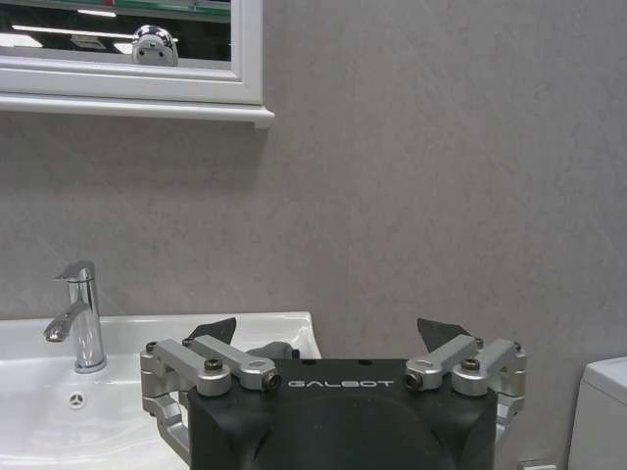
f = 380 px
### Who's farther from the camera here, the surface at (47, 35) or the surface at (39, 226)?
The surface at (39, 226).

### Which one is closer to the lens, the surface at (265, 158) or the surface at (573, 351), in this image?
The surface at (265, 158).

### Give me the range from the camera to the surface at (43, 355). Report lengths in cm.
69.4 cm.

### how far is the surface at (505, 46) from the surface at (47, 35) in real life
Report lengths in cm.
82.8 cm.

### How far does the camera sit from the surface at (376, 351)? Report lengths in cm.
84.0 cm.

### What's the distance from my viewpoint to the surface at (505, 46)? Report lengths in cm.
76.6 cm.

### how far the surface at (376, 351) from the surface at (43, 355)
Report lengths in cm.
65.3 cm.

